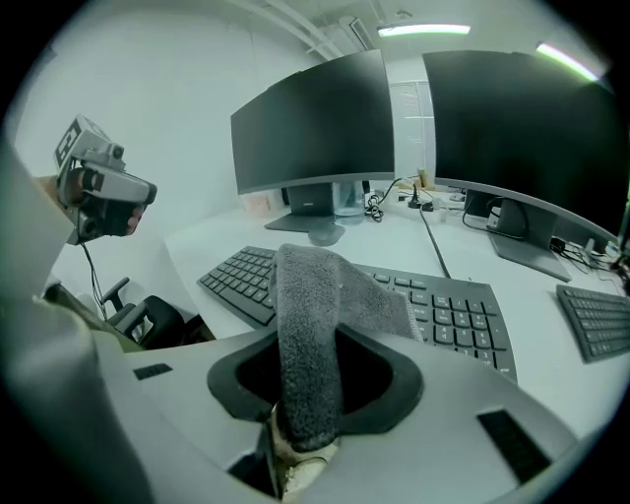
Query: How far from the camera would you say the spot at pixel 242,259 is (centimetres)? Round it. Answer in a sentence.
Result: The spot at pixel 242,259 has a depth from the camera of 26 centimeters.
Query: How far from the camera would you say the spot at pixel 307,206 is (centimetres)? Round it. Answer in a sentence.
Result: The spot at pixel 307,206 has a depth from the camera of 50 centimeters.
Query: How far from the camera would you say the spot at pixel 202,157 is (centimetres)? Round it. Answer in a sentence.
Result: The spot at pixel 202,157 has a depth from the camera of 84 centimeters.
Query: How far from the camera would you say the spot at pixel 184,189 is (centimetres)? Round it. Answer in a sentence.
Result: The spot at pixel 184,189 has a depth from the camera of 81 centimeters.
Query: How far from the camera would you say the spot at pixel 187,306 is (centimetres)? Round it. Answer in a sentence.
Result: The spot at pixel 187,306 has a depth from the camera of 91 centimeters.
Query: How far from the camera would you say the spot at pixel 284,131 is (centimetres)? Round it. Answer in a sentence.
Result: The spot at pixel 284,131 has a depth from the camera of 34 centimeters.
Query: What distance separates the spot at pixel 185,229 from the camera (centimetres)? Round it. Answer in a sentence.
Result: The distance from the camera to the spot at pixel 185,229 is 75 centimeters.
